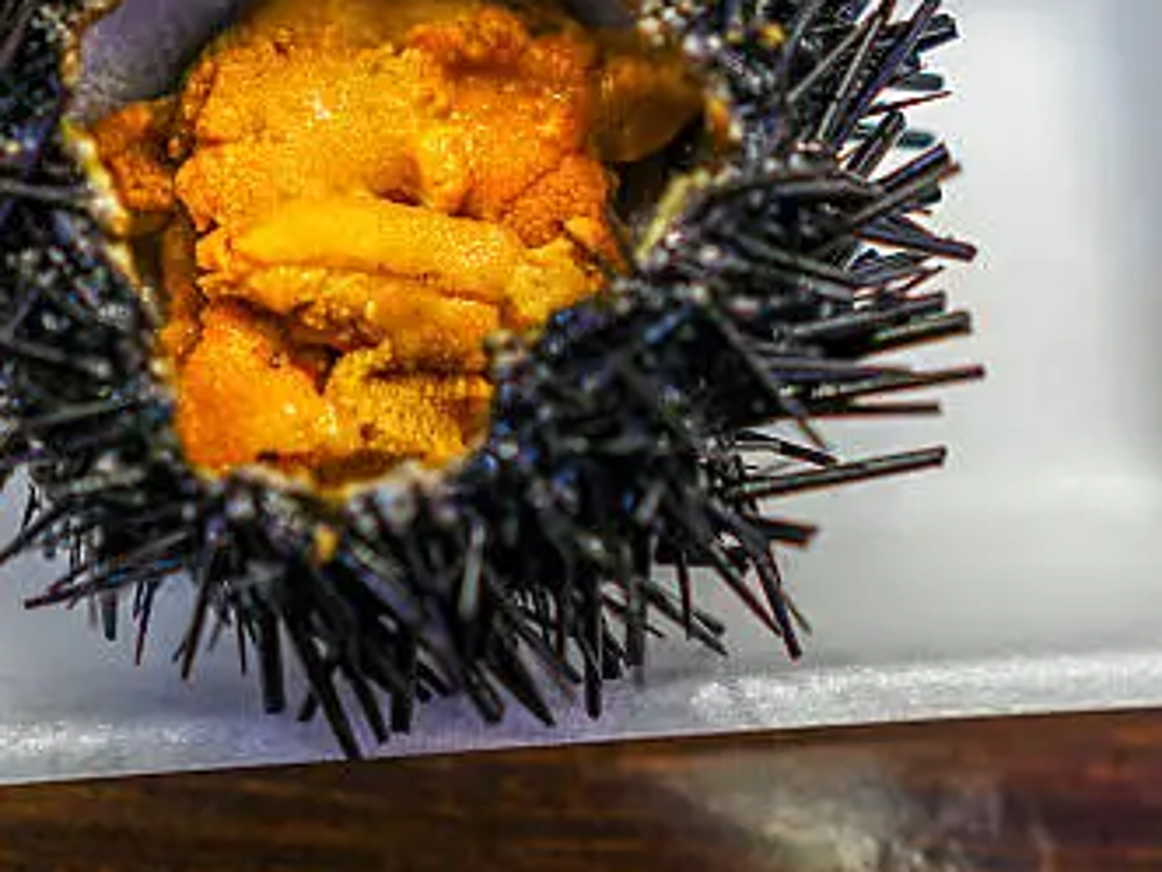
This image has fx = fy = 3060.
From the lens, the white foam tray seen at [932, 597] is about 31.7 centimetres away.
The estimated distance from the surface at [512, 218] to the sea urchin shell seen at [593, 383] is 4.0 centimetres.
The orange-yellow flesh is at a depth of 28.4 centimetres.
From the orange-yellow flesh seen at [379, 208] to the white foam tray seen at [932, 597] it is 7.7 centimetres.
